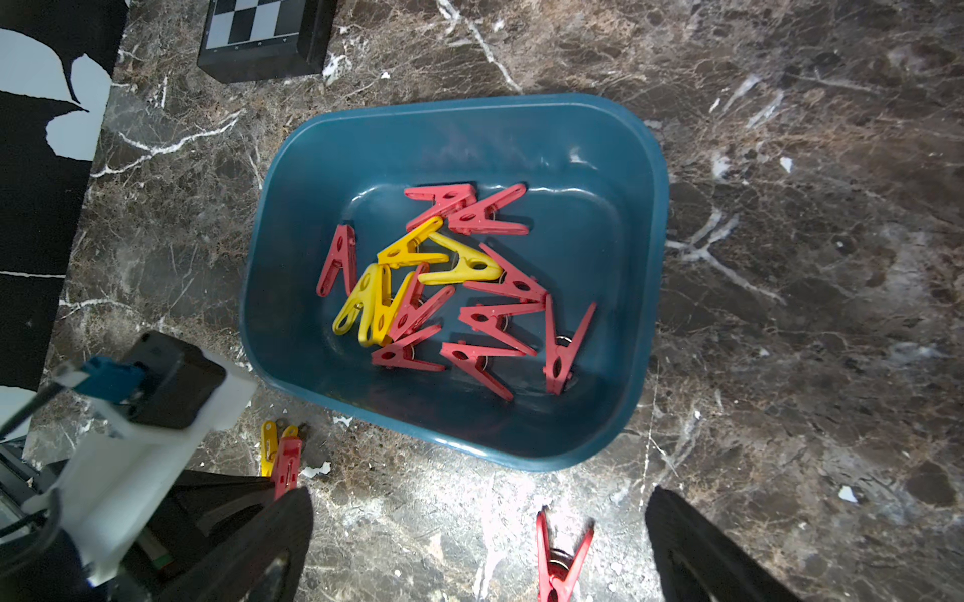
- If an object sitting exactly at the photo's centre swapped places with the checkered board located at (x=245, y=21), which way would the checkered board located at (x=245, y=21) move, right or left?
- right
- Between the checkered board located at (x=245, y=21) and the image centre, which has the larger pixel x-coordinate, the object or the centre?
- the centre
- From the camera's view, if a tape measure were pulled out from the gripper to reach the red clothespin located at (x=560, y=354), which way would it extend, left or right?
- right
